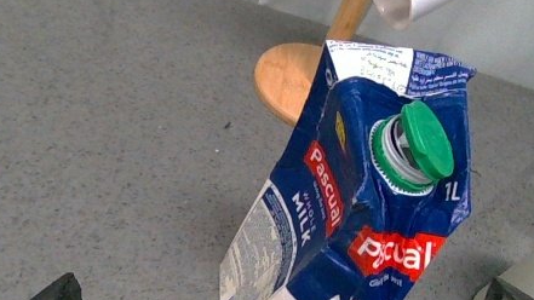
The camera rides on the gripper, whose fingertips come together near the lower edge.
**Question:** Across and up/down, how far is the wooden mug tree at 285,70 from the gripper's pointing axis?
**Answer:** Move 4.2 centimetres right and 5.9 centimetres down.

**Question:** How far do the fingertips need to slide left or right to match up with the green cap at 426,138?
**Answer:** Just about 5.8 centimetres right.

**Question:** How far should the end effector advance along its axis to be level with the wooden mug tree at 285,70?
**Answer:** 41.5 centimetres ahead.

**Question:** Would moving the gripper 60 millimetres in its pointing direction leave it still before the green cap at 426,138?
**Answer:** yep

